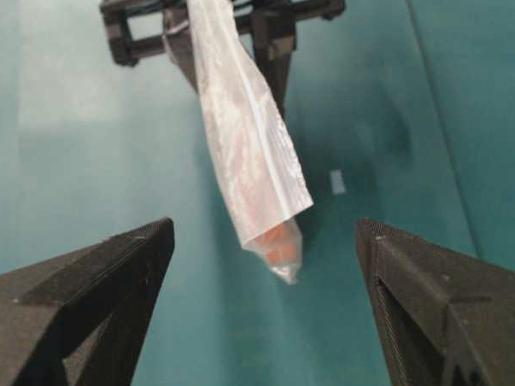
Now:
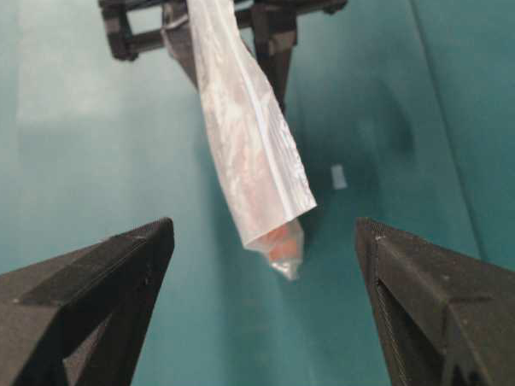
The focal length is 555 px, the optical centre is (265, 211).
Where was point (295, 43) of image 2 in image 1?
[295, 49]
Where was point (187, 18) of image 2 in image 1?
[188, 23]
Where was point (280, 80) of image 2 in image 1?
[280, 86]
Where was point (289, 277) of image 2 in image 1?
[289, 281]
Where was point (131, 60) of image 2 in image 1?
[132, 65]
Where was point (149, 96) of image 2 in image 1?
[150, 101]
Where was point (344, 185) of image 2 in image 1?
[343, 190]
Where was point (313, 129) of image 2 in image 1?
[312, 134]
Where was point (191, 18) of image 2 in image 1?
[192, 22]
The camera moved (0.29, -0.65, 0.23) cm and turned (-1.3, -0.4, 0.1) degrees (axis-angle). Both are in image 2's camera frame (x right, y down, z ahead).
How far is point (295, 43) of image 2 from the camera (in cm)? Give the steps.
Match in image 1: (295, 49)
Lens distortion: small
With the camera's turn undone = (295, 49) rotated by (1.3, 0.4, -0.1) degrees = (299, 35)
Disparity in y = 35 - 43 = -8 px, too small to triangulate
Depth by eye ≈ 33.2 cm
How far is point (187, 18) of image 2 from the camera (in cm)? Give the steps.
Match in image 1: (188, 23)
Lens distortion: small
With the camera's turn undone = (188, 23) rotated by (1.3, 0.4, -0.1) degrees = (191, 9)
Disparity in y = 9 - 18 = -9 px, too small to triangulate
Depth by eye ≈ 31.9 cm
